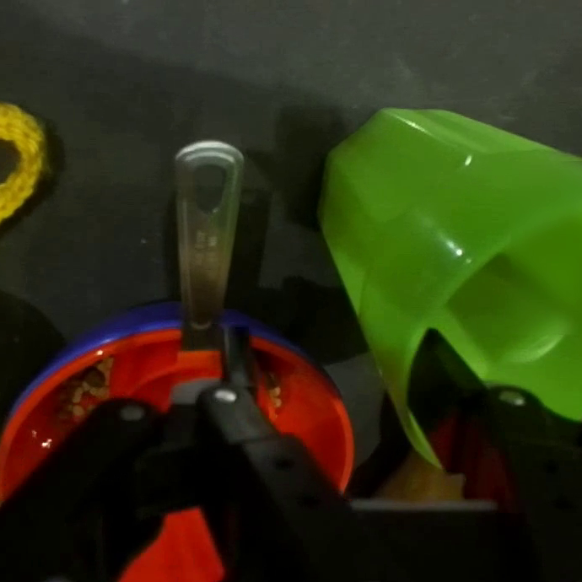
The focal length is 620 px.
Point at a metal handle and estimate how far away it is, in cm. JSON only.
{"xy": [205, 220], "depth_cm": 18.2}
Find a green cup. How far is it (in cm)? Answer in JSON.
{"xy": [475, 251], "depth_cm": 13.0}
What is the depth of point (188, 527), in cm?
29.6
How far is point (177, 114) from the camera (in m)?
0.218
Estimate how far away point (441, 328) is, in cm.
21.7
